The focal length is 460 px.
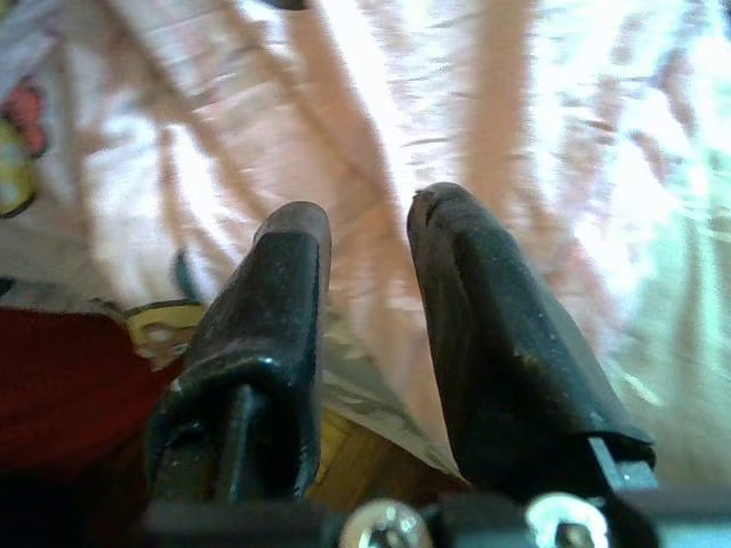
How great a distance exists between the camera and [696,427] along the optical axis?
7.30 inches

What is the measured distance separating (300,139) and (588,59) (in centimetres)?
13.1

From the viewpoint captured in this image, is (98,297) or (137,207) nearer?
(137,207)

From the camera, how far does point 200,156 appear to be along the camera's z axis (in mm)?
220

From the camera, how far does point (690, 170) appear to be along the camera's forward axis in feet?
0.693

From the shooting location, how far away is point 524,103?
7.54 inches

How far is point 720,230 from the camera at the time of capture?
20.5 centimetres

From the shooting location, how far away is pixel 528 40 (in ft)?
0.637

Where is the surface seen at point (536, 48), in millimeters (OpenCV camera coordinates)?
(74, -95, 193)

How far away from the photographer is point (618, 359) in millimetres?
195

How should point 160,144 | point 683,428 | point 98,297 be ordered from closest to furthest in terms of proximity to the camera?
point 683,428 → point 160,144 → point 98,297

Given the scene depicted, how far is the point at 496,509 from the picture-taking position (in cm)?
5.3

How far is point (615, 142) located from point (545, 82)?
1.57 inches

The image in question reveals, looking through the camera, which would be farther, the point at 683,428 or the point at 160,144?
the point at 160,144

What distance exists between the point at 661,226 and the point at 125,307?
0.820 ft

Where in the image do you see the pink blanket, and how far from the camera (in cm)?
(388, 103), 20.1 cm

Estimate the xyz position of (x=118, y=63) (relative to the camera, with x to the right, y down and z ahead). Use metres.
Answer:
(-0.123, -0.104, 0.225)

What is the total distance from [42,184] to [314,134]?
15.1 cm
